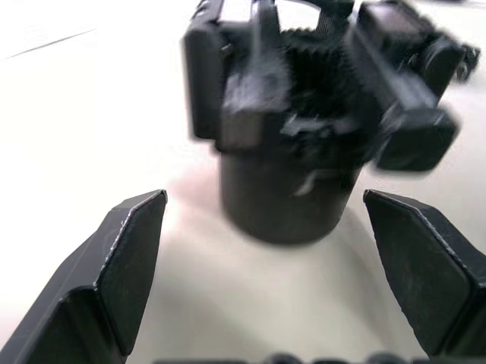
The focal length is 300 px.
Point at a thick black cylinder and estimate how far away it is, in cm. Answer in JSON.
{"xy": [285, 202], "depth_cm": 8.8}
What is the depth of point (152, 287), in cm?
8.8
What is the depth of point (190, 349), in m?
0.076
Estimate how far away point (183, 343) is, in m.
0.077
